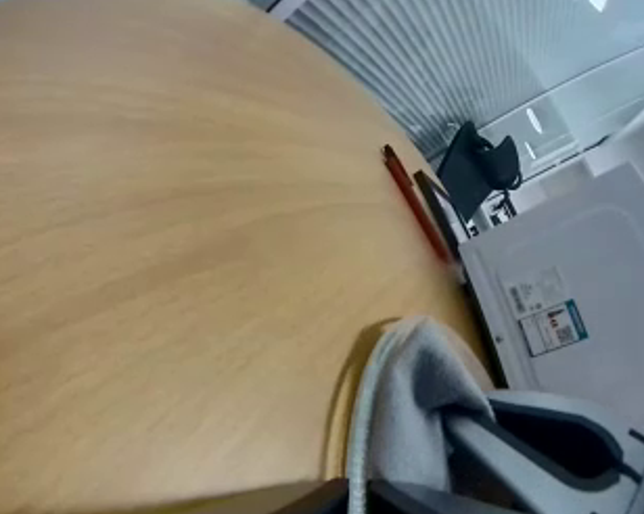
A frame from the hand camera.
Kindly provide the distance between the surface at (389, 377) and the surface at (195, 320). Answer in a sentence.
It comes to 9 cm.
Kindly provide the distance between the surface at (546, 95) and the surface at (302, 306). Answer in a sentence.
It comes to 153 cm.
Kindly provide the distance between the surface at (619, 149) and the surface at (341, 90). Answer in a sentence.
It comes to 420 cm.
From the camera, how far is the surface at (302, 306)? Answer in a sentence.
Its depth is about 14 cm.
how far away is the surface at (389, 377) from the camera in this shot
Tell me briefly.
Close to 14 cm.
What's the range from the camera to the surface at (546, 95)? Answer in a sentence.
I'd estimate 112 cm.
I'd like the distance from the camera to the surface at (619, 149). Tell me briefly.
About 276 cm from the camera.
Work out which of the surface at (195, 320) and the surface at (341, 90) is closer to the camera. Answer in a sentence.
Pretty sure it's the surface at (195, 320).
